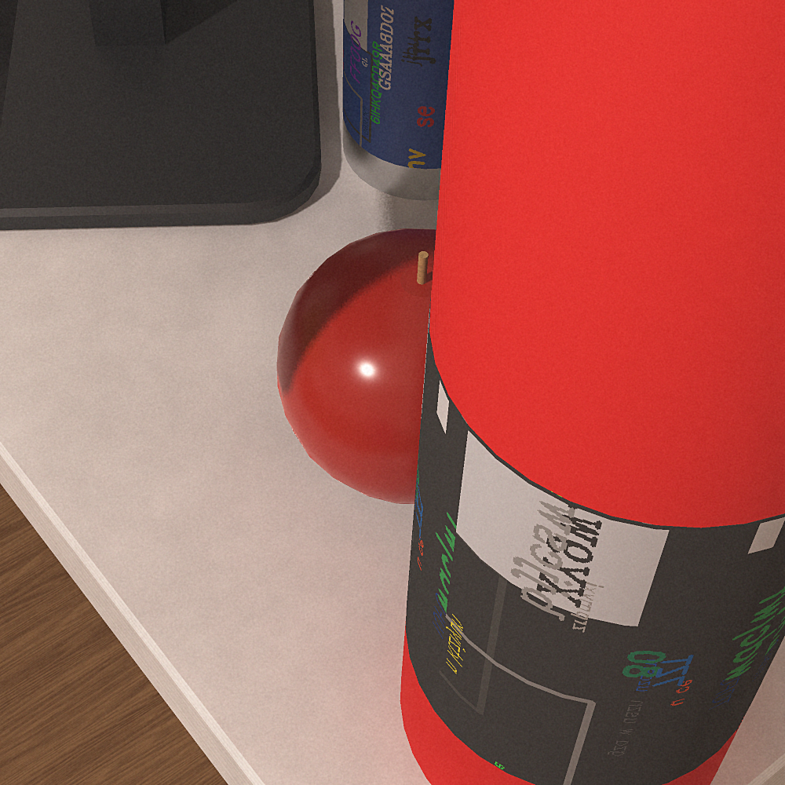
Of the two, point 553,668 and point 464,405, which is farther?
point 553,668

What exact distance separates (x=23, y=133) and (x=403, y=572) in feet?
0.690

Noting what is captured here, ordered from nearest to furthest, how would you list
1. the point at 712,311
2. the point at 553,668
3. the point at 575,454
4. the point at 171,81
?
the point at 712,311 → the point at 575,454 → the point at 553,668 → the point at 171,81

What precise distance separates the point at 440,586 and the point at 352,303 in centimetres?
10.5

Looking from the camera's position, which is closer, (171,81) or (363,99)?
(363,99)

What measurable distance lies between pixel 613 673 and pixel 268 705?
13.1 cm

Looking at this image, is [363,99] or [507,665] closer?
[507,665]

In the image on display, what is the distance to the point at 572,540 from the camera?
10.58 inches

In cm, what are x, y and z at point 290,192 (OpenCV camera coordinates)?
(-3.4, -6.7, 50.6)

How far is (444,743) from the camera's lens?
0.366 metres

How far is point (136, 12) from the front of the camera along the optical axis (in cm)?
53.6

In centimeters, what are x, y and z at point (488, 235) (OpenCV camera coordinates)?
(1.5, -2.4, 23.1)

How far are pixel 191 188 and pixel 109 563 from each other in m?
0.140

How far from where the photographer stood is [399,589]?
426 millimetres

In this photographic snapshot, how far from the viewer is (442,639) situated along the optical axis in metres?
0.333

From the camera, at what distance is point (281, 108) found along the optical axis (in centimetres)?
53.0

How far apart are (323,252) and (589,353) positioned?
281 millimetres

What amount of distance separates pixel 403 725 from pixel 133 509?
10.3 cm

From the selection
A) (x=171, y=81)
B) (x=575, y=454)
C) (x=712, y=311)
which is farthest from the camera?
(x=171, y=81)

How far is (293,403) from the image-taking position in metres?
0.412

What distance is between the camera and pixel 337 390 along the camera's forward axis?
1.301ft

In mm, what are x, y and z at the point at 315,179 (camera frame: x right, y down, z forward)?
(-26, -72, 515)

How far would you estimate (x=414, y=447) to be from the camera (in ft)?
1.301
